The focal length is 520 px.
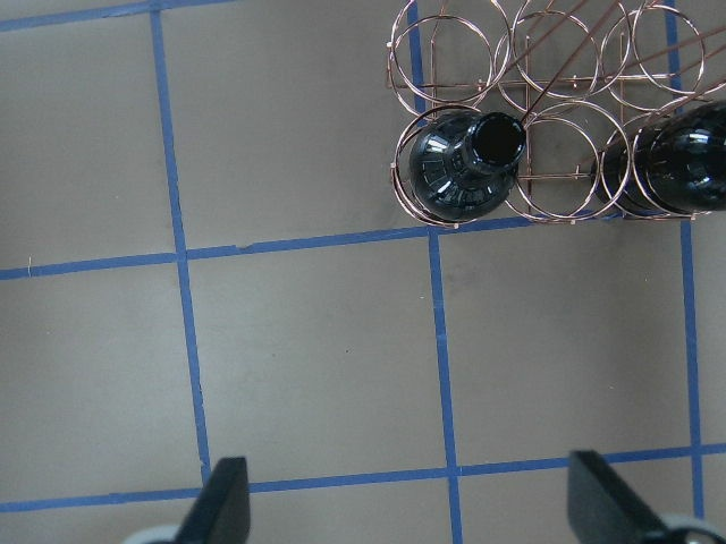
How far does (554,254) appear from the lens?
497 millimetres

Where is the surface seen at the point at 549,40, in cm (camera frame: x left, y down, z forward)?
(-16.5, -21.0, 48.2)

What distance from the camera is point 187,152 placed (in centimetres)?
50.0

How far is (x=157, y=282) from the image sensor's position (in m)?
0.511

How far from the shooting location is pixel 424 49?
0.486 m

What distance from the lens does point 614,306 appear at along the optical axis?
49.8 centimetres

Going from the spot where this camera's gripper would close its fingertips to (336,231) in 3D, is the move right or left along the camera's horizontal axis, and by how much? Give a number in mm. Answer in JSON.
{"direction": "left", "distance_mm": 43}

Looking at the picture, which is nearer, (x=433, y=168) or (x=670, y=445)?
(x=433, y=168)

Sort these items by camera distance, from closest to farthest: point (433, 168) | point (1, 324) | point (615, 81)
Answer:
point (433, 168) → point (615, 81) → point (1, 324)

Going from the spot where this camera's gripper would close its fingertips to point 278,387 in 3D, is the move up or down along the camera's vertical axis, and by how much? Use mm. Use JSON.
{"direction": "down", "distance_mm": 57}

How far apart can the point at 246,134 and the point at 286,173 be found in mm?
53

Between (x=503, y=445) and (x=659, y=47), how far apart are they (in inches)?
15.85

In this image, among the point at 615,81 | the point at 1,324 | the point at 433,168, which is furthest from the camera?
the point at 1,324

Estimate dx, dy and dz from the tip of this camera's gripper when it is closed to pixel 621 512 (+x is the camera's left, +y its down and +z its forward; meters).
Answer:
(-0.044, -0.006, -0.045)

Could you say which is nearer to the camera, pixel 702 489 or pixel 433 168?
pixel 433 168

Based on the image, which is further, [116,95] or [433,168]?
[116,95]

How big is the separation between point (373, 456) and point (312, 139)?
31.3 cm

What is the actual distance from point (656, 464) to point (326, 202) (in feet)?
1.343

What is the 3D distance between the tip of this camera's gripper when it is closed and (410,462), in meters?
0.382

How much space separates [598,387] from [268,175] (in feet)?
1.236

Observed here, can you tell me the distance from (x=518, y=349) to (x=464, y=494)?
15.4 cm

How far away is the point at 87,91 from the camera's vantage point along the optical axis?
498mm

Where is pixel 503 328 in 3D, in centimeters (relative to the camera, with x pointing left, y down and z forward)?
(-12.8, 5.7, 50.4)

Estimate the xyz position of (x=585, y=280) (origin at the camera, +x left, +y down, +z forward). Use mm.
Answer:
(-205, 11, 497)

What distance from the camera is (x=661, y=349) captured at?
50.0 centimetres

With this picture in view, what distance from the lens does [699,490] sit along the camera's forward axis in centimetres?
51.0

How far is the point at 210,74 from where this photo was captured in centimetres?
49.4
